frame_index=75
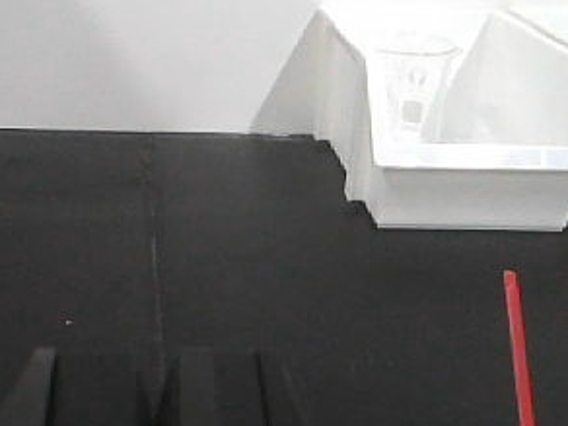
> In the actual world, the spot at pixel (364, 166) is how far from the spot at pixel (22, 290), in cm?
25.5 cm.
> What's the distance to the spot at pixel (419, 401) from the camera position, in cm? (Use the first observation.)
47.4 cm.
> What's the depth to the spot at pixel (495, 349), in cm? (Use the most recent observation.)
52.8 cm.
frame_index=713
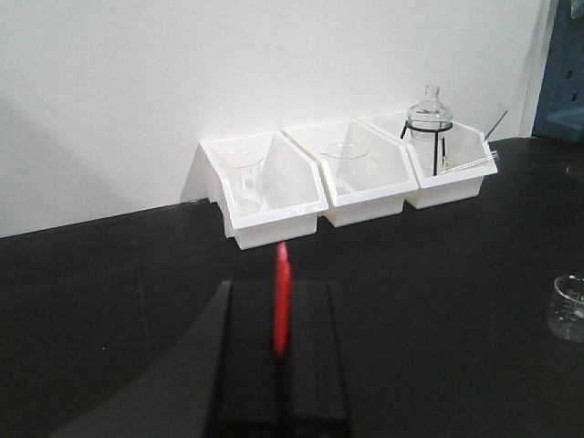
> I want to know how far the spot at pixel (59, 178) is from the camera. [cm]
75.8 cm.
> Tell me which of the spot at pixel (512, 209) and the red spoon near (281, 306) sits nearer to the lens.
The red spoon near (281, 306).
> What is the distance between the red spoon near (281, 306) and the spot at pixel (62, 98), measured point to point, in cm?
72.4 cm.
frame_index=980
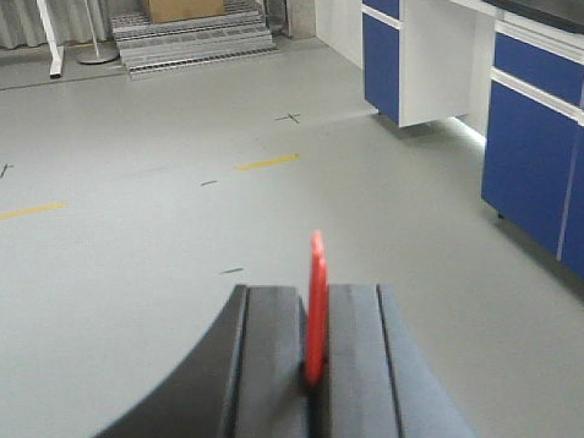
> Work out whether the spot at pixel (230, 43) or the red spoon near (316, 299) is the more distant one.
The spot at pixel (230, 43).
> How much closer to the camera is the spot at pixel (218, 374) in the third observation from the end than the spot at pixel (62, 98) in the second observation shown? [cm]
60.8 cm.
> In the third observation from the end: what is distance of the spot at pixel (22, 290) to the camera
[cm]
53.6 cm.
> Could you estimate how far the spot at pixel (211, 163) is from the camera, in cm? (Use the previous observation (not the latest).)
72.6 cm.
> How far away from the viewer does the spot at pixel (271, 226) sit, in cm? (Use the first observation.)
65.1 cm.
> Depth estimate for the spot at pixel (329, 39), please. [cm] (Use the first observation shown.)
78.2 cm.
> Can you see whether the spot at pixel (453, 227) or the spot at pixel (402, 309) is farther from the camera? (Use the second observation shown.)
The spot at pixel (453, 227).
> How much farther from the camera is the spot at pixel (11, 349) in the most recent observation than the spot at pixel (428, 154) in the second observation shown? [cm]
83.8 cm.
